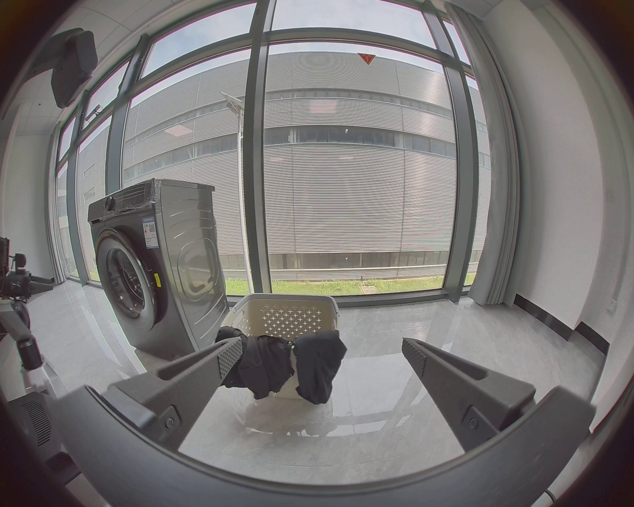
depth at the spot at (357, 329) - 959mm
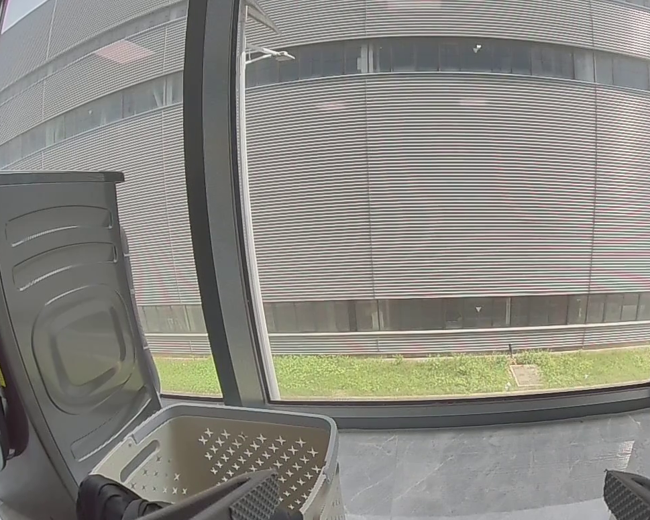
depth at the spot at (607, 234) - 832mm
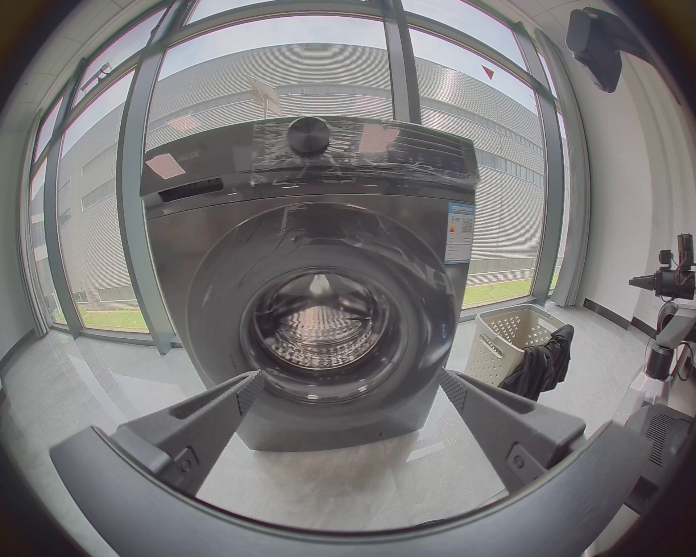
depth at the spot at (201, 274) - 225mm
